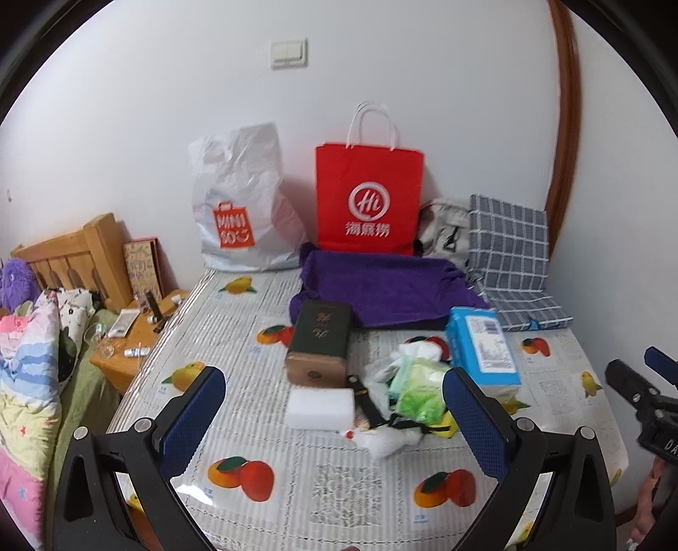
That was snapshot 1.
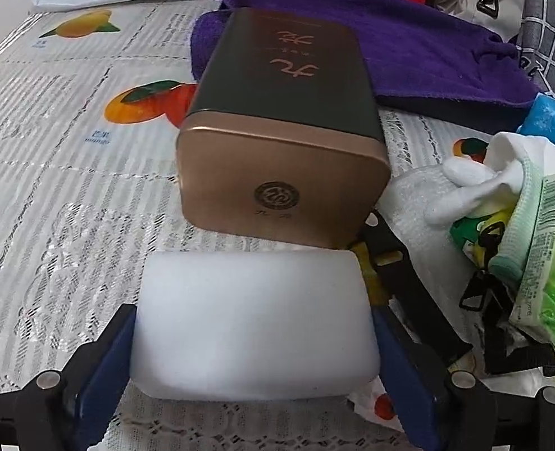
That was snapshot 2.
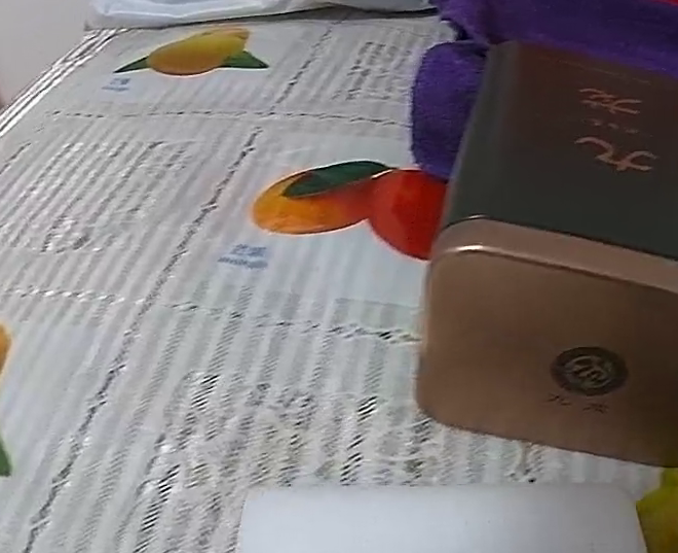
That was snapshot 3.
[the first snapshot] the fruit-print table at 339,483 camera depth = 24.2 centimeters
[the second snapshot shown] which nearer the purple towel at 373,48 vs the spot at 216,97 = the spot at 216,97
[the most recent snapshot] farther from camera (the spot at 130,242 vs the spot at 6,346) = the spot at 130,242
